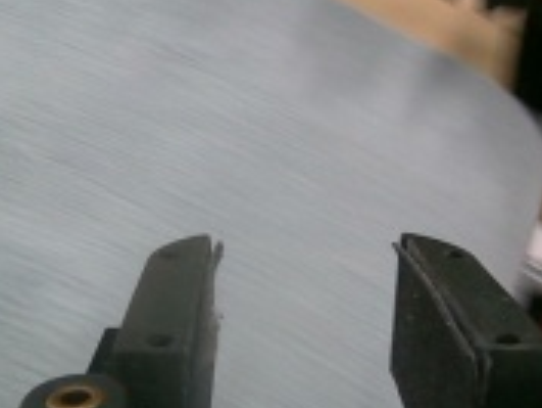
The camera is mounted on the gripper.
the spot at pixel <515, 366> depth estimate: 0.073 metres
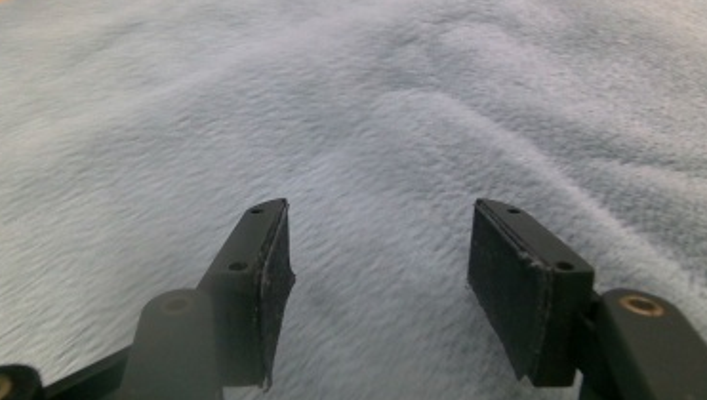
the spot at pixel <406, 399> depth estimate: 0.116 metres
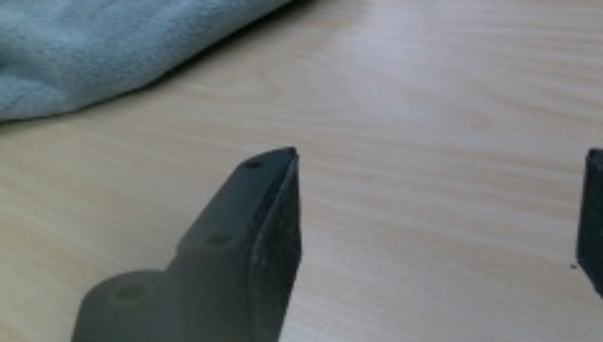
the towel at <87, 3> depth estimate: 0.308 metres
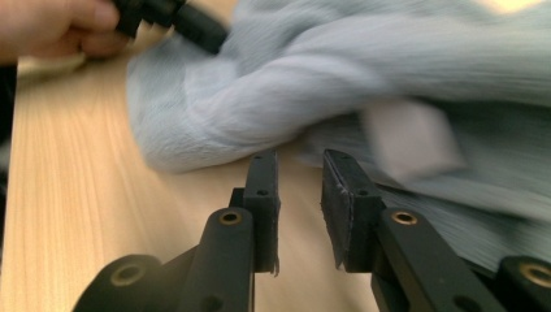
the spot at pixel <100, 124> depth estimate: 0.231 metres
